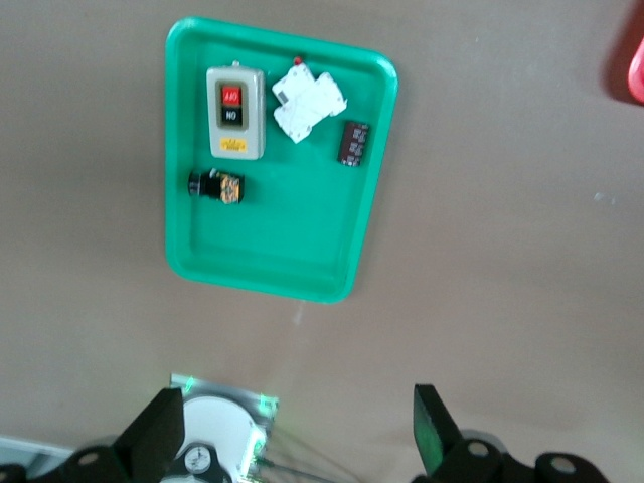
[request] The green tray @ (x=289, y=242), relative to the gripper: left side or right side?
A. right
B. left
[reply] B. left
